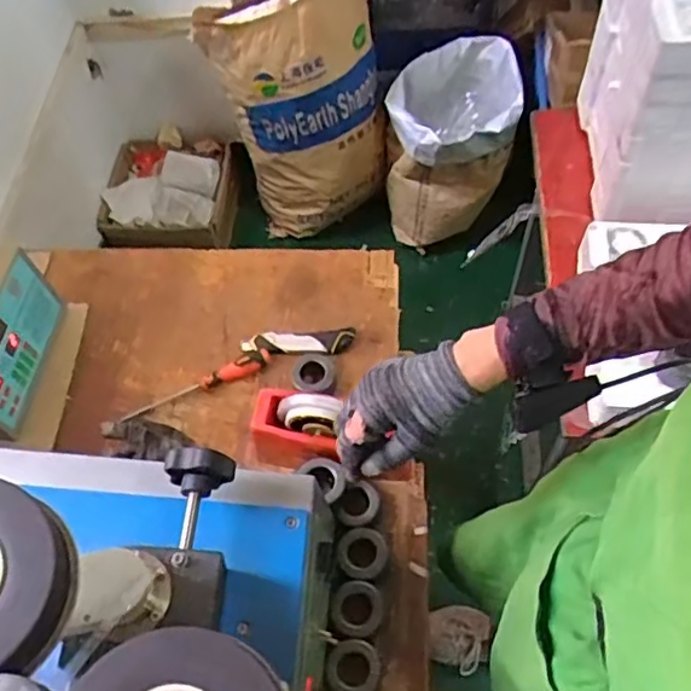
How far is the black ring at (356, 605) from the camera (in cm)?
78.3
